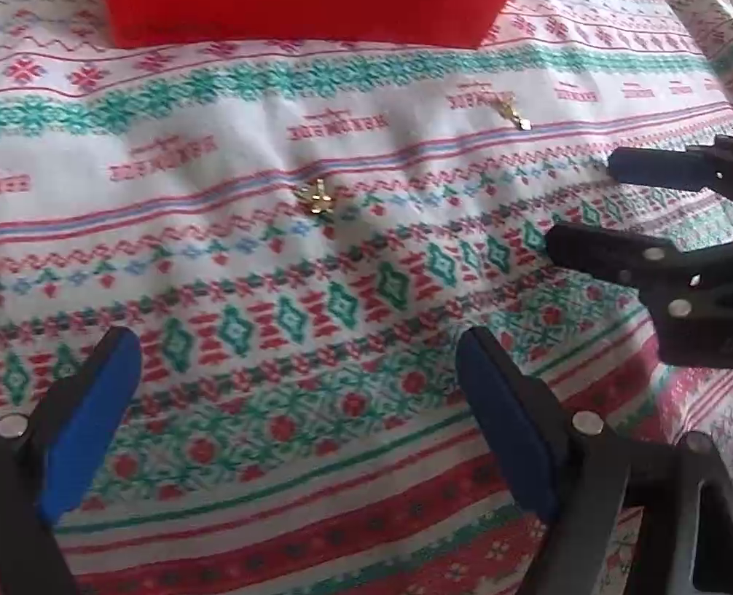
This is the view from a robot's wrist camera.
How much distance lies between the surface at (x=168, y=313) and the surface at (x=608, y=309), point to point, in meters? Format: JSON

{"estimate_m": 0.157}

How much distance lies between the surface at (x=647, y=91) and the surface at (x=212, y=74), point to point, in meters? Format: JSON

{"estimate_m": 0.273}

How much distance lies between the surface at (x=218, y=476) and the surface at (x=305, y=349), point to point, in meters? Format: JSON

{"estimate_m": 0.045}

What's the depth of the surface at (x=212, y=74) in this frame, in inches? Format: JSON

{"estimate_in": 5.9}

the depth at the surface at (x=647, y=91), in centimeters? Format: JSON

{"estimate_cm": 23.7}

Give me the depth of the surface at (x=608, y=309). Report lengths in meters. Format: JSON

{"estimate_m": 0.159}

